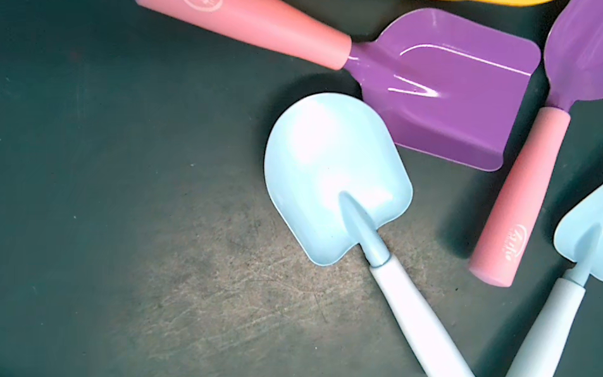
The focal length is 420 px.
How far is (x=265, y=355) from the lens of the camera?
0.872 ft

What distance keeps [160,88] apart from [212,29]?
0.04 metres

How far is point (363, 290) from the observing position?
0.27 metres

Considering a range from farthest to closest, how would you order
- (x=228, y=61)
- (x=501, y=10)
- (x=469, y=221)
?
(x=469, y=221), (x=501, y=10), (x=228, y=61)

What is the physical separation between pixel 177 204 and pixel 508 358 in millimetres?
252

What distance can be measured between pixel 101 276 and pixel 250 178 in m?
0.10

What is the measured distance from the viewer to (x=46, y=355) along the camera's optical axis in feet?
0.79

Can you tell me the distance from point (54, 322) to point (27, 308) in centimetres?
1.5

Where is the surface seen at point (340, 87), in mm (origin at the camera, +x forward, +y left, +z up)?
(231, -21, 51)

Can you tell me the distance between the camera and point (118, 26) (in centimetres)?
20.3

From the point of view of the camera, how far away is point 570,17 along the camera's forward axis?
0.766 ft

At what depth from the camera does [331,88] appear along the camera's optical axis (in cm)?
23.0

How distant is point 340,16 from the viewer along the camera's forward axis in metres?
0.22

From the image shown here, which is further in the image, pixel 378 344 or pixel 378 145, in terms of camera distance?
pixel 378 344

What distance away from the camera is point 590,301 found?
1.010 ft

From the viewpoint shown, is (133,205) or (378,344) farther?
(378,344)

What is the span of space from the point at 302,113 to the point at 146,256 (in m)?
0.11

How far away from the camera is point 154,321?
0.806ft

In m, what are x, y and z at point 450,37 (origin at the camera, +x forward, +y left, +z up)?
(0.223, -0.079, 0.075)

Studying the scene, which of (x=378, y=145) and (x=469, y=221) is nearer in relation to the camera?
(x=378, y=145)

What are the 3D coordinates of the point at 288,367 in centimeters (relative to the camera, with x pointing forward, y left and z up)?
(27.2, 0.8, -10.6)

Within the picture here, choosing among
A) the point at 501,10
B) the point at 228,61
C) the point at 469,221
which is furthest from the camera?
the point at 469,221

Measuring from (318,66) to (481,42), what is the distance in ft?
0.29
